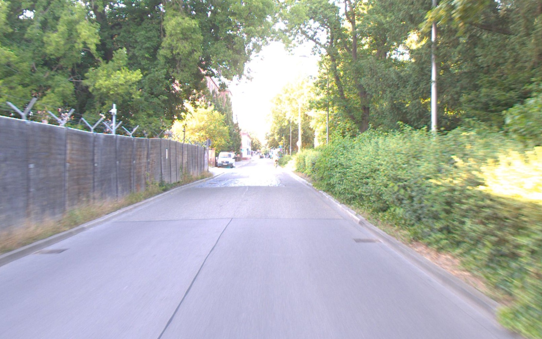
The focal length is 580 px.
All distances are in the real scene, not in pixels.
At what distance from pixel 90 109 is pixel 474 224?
70.6ft

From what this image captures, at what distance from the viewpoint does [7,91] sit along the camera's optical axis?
20190 mm

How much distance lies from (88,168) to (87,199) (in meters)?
0.82

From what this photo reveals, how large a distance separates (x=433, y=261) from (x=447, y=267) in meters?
0.29

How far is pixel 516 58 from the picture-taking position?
49.4ft

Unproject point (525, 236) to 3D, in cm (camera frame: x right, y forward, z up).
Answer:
(258, 590, -64)

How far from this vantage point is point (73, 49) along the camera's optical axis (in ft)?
74.6

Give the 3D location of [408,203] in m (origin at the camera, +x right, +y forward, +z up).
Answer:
(2.36, 10.01, -0.56)

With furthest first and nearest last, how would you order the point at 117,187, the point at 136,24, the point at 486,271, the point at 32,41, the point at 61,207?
the point at 136,24 → the point at 32,41 → the point at 117,187 → the point at 61,207 → the point at 486,271

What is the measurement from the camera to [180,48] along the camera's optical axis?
2316cm

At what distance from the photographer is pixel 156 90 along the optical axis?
25.1 metres

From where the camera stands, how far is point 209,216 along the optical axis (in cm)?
1552

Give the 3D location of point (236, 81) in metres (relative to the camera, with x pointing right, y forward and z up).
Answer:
(-1.76, 29.40, 4.23)

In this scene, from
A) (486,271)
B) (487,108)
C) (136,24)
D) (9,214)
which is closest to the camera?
(486,271)

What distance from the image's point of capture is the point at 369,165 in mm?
14459

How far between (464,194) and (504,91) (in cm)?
782

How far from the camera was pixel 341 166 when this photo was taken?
18.5 m

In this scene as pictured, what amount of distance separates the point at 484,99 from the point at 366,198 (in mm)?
4031

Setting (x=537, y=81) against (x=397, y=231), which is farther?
(x=537, y=81)

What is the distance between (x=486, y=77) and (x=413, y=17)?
9.08 ft

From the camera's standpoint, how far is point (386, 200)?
13725 millimetres

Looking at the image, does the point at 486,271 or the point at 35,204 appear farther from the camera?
the point at 35,204

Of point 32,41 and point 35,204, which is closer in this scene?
point 35,204
